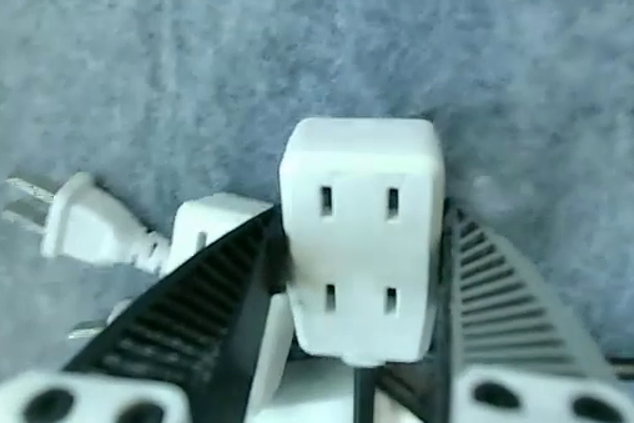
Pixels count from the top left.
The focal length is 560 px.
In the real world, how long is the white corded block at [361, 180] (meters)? 0.055
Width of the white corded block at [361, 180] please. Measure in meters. 0.030
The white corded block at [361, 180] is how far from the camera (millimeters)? 106
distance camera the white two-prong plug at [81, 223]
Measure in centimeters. 15.0
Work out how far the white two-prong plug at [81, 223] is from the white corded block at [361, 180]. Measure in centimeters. 8.5
